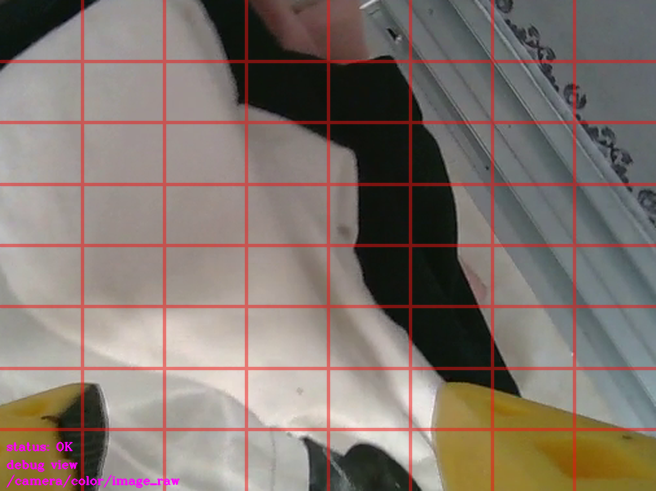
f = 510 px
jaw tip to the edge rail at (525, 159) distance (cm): 18.6
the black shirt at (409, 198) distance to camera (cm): 15.3
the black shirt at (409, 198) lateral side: right
